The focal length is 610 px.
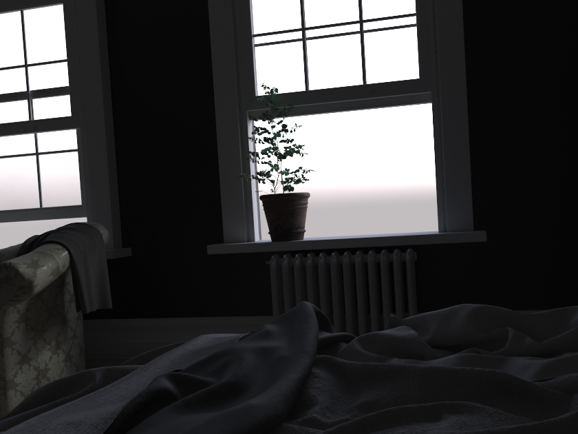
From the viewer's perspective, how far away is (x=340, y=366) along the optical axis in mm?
1568

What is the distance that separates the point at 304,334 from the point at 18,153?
4324 mm

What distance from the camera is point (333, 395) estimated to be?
1.44 meters

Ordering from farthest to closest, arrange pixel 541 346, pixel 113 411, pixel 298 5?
1. pixel 298 5
2. pixel 541 346
3. pixel 113 411

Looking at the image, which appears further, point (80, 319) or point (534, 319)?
point (80, 319)

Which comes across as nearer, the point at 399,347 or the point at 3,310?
the point at 399,347

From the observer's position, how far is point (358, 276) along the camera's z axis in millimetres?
4152

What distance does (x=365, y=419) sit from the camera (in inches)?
45.6

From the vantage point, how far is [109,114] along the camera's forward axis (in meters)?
4.97

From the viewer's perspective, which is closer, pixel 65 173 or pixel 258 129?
pixel 258 129

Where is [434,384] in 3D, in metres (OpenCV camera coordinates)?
(0.32, 0.36, 1.31)

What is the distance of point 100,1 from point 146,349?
9.21ft

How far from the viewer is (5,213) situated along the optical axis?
207 inches

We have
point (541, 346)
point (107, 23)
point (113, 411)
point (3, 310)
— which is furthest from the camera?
point (107, 23)

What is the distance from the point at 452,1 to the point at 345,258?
1914 millimetres

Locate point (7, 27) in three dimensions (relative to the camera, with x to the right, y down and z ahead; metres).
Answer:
(-2.33, -1.56, 5.16)

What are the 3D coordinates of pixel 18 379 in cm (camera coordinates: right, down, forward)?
(-153, 92, 346)

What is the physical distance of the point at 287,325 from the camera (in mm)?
1824

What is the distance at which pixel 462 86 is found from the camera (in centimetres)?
420

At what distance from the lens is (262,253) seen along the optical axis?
4733mm

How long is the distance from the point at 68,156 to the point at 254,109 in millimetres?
1669

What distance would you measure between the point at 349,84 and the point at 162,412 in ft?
11.6

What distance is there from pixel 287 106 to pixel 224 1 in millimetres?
920
